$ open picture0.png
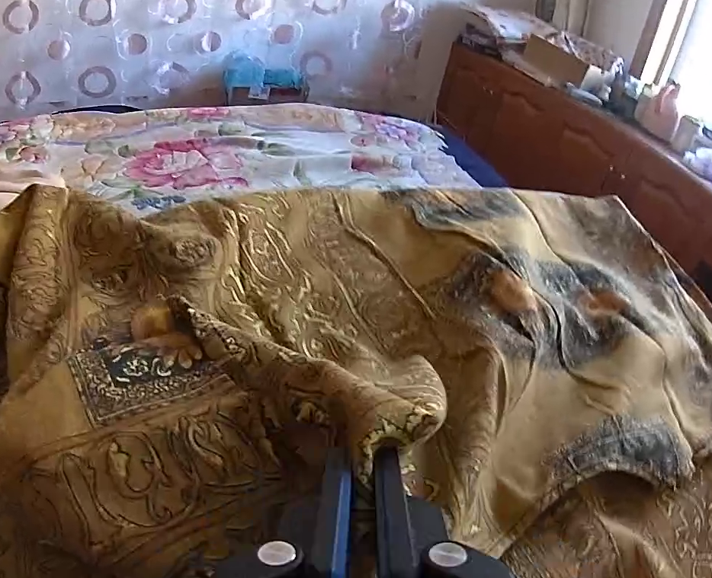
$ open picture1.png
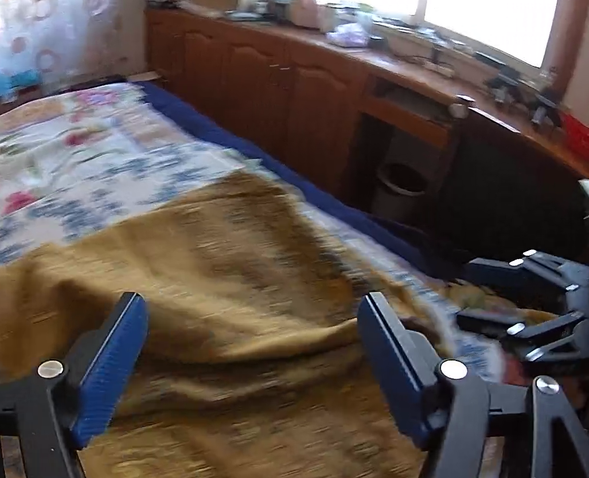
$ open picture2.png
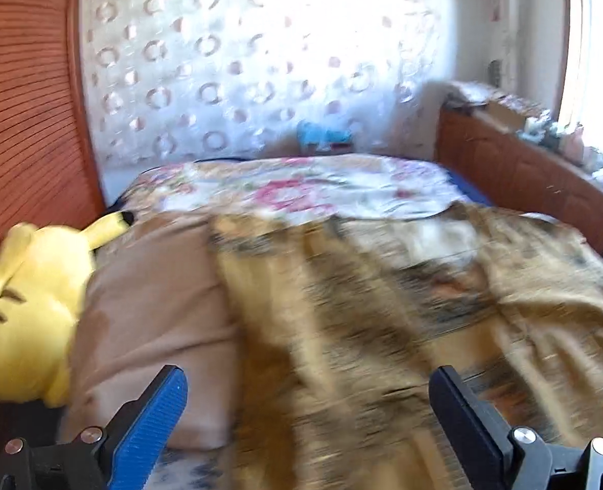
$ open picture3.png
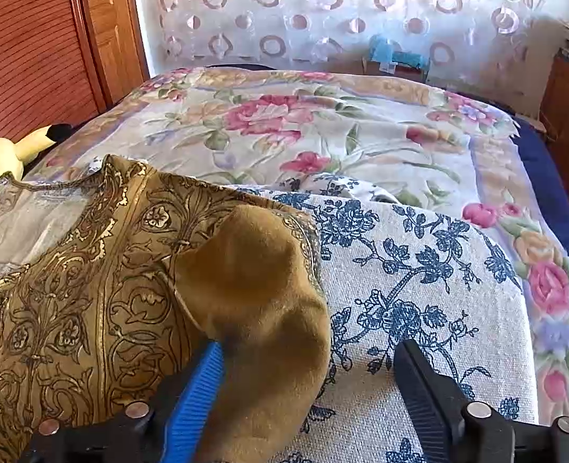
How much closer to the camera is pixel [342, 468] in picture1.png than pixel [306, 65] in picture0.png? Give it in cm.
151.5 cm
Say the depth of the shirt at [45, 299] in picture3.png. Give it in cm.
14.3 cm
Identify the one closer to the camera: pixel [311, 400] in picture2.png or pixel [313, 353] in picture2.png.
Pixel [311, 400] in picture2.png
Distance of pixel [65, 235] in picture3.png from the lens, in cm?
17.8 cm
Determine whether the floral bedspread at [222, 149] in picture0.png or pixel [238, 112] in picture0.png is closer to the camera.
The floral bedspread at [222, 149] in picture0.png
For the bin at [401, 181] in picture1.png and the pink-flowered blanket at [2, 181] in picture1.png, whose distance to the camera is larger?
The bin
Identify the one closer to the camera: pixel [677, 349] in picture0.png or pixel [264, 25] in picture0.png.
Pixel [677, 349] in picture0.png
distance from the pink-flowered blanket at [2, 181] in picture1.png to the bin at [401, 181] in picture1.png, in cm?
139.6 cm
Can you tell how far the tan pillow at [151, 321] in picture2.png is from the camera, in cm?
19.0 cm
